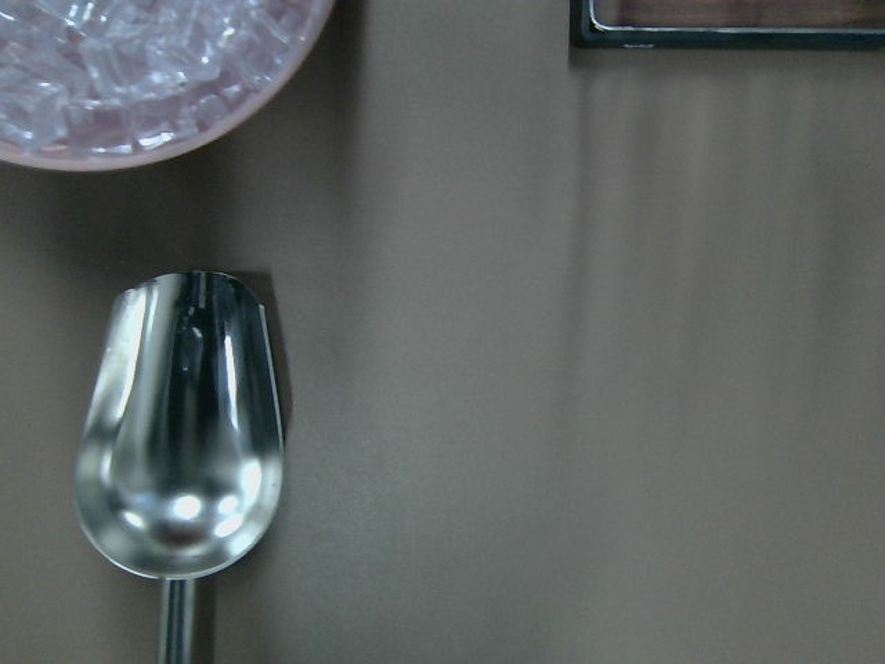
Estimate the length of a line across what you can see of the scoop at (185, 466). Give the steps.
Physical size ≈ 9.6 cm
Edge pixels: (82, 442), (280, 489)
Size in pixels = √((280 - 82)² + (489 - 442)²) = 204 px
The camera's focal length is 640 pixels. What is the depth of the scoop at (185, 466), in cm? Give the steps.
Depth = focal length × physical size / size in pixels = 640 × 9.6 / 204 = 30.1 cm
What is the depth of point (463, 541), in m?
0.372
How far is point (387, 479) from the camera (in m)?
0.361
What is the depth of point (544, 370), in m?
0.361
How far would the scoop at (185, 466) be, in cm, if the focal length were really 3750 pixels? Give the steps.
Depth = focal length × physical size / size in pixels = 3750 × 9.6 / 204 = 176.5 cm
